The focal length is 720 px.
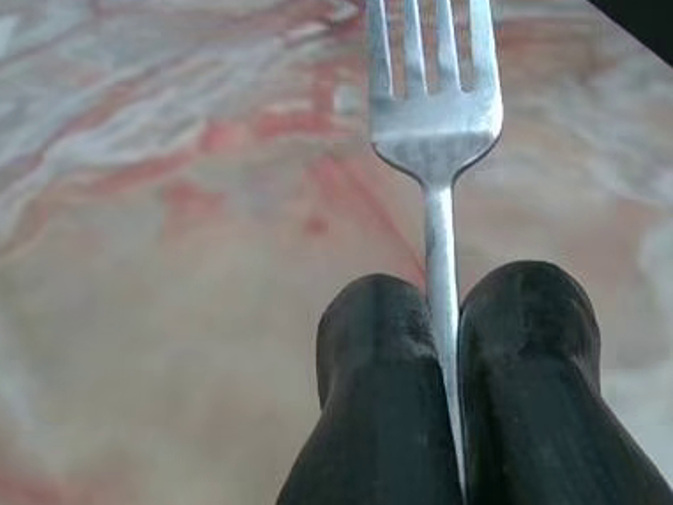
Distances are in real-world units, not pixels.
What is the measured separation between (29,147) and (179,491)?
0.278 meters

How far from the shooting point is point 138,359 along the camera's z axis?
24.7 cm

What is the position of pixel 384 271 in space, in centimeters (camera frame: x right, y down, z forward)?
(1.7, 0.7, 25.6)

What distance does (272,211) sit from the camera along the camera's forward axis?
0.999ft

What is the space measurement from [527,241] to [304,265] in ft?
0.269

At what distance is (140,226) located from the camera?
31.7 centimetres

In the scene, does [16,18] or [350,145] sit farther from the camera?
[16,18]

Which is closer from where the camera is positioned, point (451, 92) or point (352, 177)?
point (451, 92)

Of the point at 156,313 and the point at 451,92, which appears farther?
the point at 156,313

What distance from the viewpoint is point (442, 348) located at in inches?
4.03

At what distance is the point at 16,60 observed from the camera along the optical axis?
1.802 feet

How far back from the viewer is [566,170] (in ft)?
0.931

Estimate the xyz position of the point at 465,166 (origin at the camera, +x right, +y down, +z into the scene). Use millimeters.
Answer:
(22, -14, 119)

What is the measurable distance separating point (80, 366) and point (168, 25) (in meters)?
0.358

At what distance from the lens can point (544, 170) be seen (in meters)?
0.287

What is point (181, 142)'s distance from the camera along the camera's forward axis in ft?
1.235

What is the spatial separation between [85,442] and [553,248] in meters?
0.165
